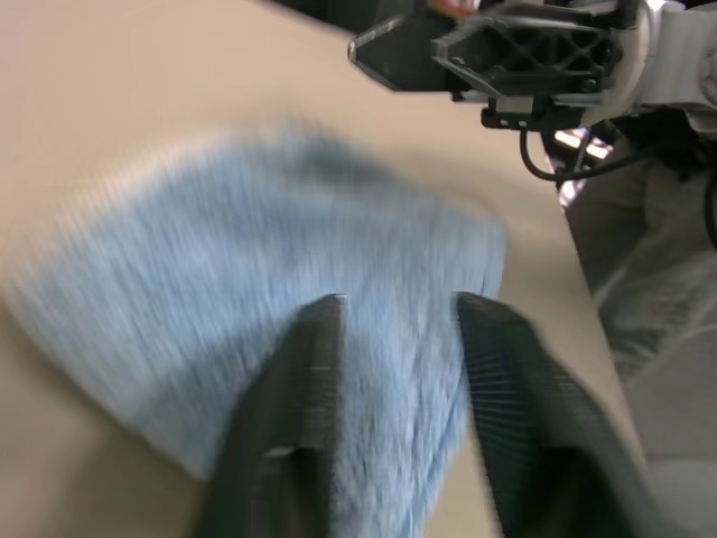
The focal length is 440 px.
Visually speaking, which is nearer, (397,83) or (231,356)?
(231,356)

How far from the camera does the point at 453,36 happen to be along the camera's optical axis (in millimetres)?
150

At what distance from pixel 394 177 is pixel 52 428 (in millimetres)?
220

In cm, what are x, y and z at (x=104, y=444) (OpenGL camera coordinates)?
(-6.1, -4.2, -10.3)

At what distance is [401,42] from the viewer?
181mm

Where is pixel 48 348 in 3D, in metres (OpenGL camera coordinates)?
(-0.080, -0.020, -0.111)

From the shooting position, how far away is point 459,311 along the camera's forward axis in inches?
3.98

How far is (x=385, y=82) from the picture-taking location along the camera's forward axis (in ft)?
0.621

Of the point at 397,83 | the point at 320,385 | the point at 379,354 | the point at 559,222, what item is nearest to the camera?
the point at 320,385

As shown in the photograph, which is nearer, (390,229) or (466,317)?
(466,317)

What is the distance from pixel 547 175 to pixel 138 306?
1.111 ft

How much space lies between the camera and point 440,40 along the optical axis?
0.149 meters

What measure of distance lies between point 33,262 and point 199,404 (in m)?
0.072

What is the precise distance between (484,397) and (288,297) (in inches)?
3.16

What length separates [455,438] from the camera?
12.9cm

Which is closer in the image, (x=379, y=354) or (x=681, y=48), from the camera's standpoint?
(x=379, y=354)

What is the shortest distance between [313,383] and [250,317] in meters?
0.068

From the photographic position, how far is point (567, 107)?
0.611ft

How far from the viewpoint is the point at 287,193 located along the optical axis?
0.207 metres

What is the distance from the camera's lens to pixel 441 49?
0.490ft

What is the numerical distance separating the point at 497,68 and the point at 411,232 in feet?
0.303

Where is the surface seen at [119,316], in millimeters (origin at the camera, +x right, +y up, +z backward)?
(-66, -13, -119)

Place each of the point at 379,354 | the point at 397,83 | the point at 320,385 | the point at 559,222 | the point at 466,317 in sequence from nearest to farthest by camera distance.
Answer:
the point at 320,385
the point at 466,317
the point at 379,354
the point at 397,83
the point at 559,222
